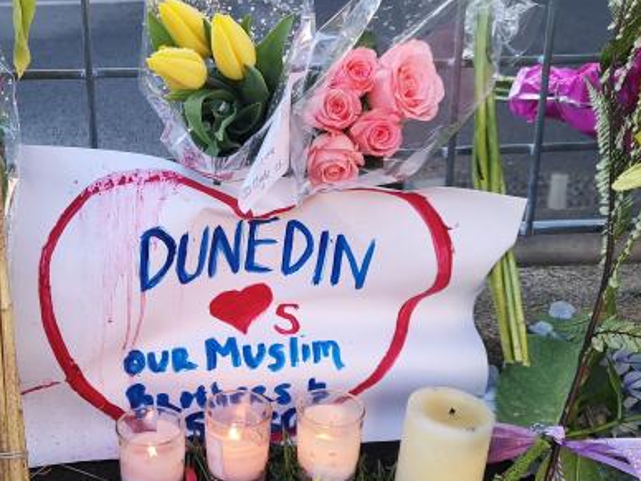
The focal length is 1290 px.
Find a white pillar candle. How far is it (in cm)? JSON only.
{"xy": [443, 453], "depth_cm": 103.7}
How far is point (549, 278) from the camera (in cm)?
133.9
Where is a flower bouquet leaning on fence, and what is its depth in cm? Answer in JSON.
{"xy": [390, 76], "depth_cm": 101.7}
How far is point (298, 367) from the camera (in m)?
1.125
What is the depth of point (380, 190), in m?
1.095
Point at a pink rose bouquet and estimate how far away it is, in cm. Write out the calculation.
Pixel: (367, 109)
Edge pixels: (306, 176), (428, 45)
Size in pixels = √((428 - 306)² + (176 - 45)²) = 179 px
Actual size ≈ 14.1 cm
Distance from the camera = focal length × actual size / size in pixels = 1290 × 14.1 / 179 = 101.6 cm
